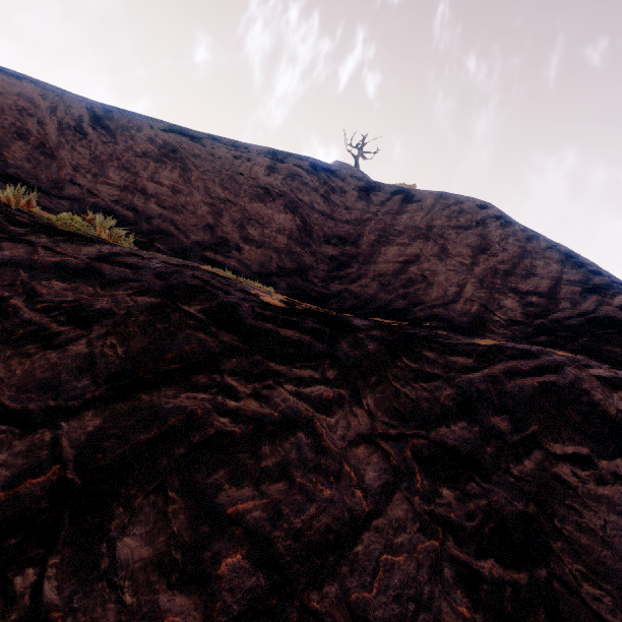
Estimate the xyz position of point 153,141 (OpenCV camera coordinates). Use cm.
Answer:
(-413, -446, 860)

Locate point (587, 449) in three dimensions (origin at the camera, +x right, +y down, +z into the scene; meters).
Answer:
(2.80, 1.40, 3.26)

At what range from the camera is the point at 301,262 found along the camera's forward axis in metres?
8.45

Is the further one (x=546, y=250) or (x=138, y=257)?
(x=546, y=250)

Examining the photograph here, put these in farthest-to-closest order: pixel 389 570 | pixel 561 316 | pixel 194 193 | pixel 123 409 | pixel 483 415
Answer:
1. pixel 194 193
2. pixel 561 316
3. pixel 483 415
4. pixel 123 409
5. pixel 389 570

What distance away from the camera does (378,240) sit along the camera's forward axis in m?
9.48

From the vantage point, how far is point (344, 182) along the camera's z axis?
37.2 ft

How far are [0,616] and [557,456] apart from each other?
4.26 meters

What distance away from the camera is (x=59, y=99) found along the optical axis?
24.5ft

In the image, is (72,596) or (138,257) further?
(138,257)

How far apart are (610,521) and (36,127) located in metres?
10.9

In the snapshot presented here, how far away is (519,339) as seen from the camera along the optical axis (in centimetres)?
575

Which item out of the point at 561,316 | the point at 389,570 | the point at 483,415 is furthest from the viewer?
the point at 561,316

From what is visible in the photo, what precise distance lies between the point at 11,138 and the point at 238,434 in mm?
7806

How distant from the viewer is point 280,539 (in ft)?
7.12

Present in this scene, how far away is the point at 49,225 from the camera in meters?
4.46

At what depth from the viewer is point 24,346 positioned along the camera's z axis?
2.80 meters

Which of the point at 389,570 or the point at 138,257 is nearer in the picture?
the point at 389,570

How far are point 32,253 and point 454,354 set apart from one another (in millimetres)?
5307

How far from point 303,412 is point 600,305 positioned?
6947 millimetres

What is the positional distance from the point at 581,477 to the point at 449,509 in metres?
1.49

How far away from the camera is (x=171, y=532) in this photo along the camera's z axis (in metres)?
2.05

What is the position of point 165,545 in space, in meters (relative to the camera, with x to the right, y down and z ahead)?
(-0.89, 1.42, 1.98)
